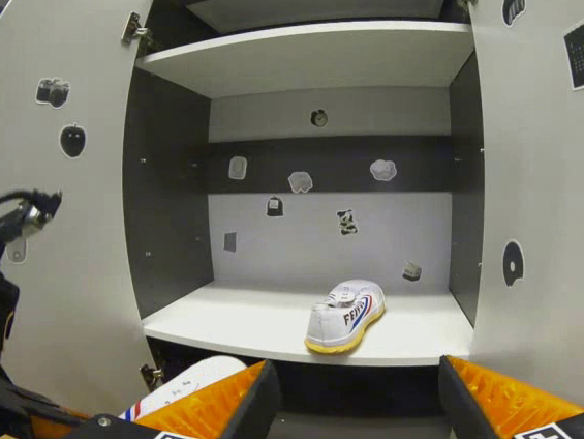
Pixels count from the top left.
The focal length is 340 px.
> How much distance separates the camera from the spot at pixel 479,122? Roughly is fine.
361 millimeters
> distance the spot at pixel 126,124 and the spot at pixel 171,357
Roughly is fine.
446 millimeters
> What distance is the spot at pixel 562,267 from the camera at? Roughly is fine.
154 millimeters
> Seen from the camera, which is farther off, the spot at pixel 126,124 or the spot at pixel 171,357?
the spot at pixel 171,357
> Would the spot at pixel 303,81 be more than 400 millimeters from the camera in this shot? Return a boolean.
true
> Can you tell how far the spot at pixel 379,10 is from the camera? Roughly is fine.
514 millimeters
